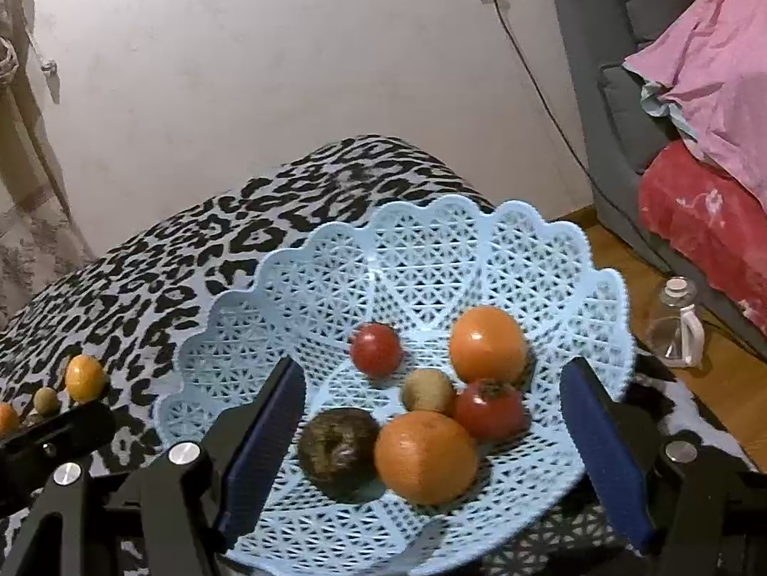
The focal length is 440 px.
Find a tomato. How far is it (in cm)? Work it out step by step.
Location: (376, 346)
Edge pixels: (376, 322), (376, 377)
Size in pixels = 377 - 322 = 55 px
Real size ~ 2.9 cm
Distance from the camera = focal length * real size / size in pixels = 440 * 2.9 / 55 = 23.2 cm
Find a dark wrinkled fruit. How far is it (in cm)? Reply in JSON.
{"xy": [336, 444], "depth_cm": 17.3}
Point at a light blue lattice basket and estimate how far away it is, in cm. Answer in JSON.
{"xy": [407, 269], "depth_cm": 27.0}
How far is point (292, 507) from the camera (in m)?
0.16
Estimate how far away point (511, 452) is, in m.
0.17
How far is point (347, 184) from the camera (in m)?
0.47
